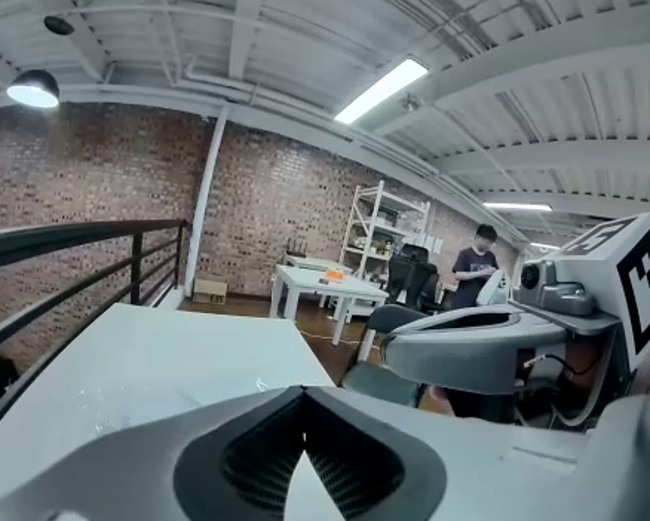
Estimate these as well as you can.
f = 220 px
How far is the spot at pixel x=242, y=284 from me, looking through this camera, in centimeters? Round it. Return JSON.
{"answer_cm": 290}
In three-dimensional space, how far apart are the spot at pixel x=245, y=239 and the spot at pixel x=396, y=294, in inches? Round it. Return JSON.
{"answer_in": 80}
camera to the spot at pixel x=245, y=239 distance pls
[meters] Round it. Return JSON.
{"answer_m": 2.83}
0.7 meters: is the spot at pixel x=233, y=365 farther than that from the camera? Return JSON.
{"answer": false}
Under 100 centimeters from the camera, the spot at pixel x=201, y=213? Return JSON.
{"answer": false}
